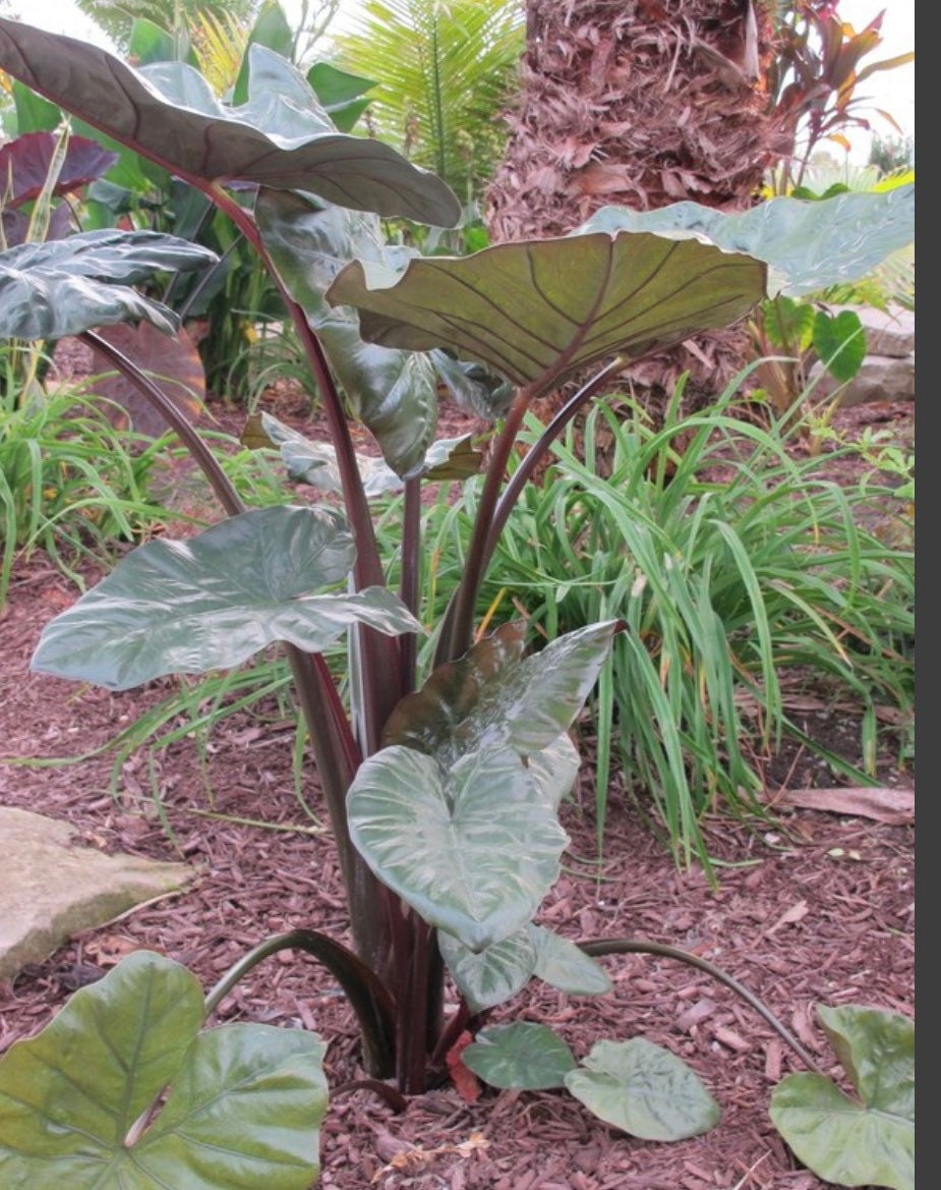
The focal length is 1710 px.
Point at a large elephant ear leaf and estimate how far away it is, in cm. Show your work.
Position in the image: (554, 300)
Edge pixels: (330, 300), (765, 289)
Span in pixels = √((765 − 330)² + (300 − 289)²) = 435 px
Real span ≈ 43.0 cm
Distance = focal length × real span ÷ span in pixels = 1710 × 43.0 ÷ 435 = 169.0 cm
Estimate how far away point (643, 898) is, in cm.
246.3
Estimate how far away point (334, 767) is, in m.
2.020
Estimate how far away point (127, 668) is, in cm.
167.3
